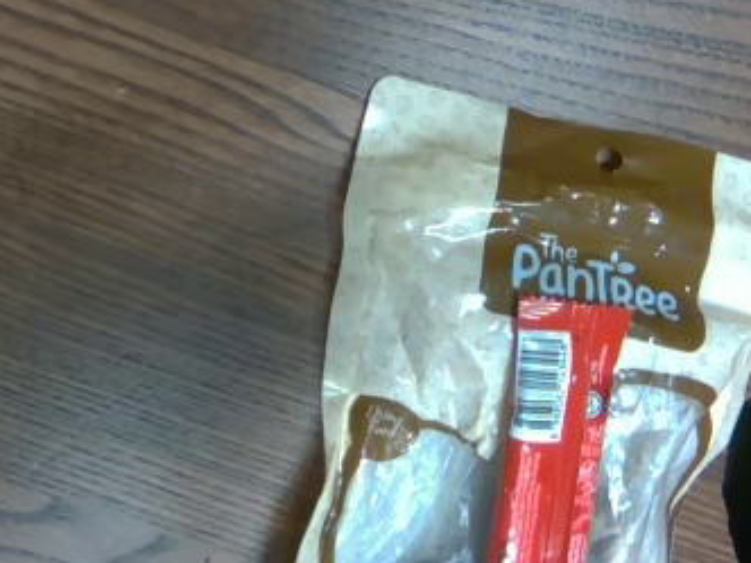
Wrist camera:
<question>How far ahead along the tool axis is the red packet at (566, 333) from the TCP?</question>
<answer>about 10.1 centimetres</answer>
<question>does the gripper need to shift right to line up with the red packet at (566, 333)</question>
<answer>yep</answer>
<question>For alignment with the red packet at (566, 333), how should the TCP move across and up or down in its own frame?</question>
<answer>7.1 centimetres right and 6.2 centimetres down</answer>
